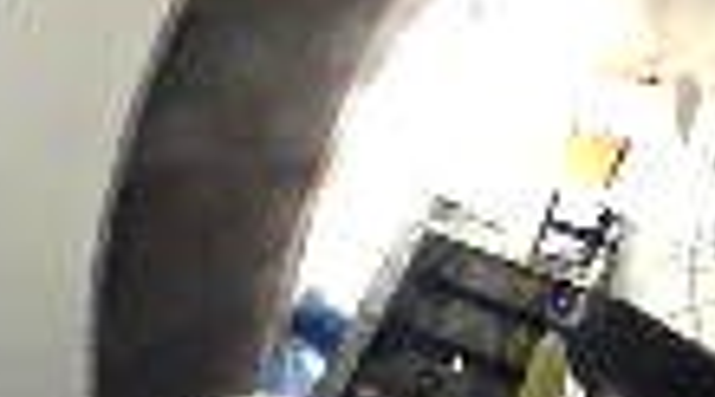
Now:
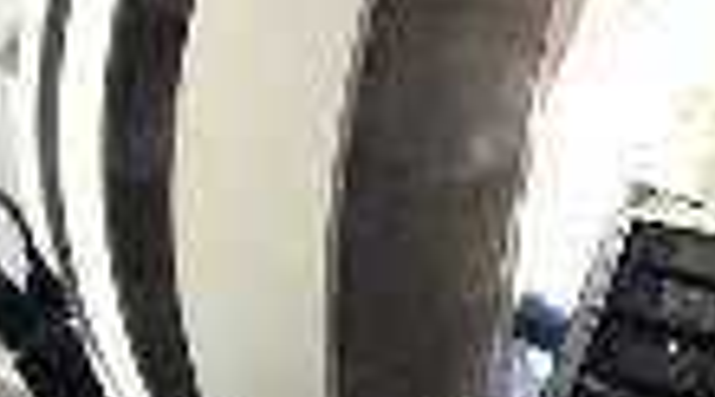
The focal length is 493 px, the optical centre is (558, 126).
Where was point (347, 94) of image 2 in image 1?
[156, 47]
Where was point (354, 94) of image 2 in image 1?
[162, 48]
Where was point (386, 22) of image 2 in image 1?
out of view
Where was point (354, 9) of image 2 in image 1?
out of view
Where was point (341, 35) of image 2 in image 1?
out of view
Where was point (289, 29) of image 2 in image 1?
out of view
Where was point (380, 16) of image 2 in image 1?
out of view
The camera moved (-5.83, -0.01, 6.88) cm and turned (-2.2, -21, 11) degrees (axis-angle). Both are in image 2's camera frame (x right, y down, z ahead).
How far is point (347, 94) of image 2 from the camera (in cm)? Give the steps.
Same point in image 1: (156, 47)
Lens distortion: too large to triangulate
Depth: about 175.0 cm
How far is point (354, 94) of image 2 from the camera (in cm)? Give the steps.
Same point in image 1: (162, 48)
Lens distortion: too large to triangulate
Depth: about 177.2 cm
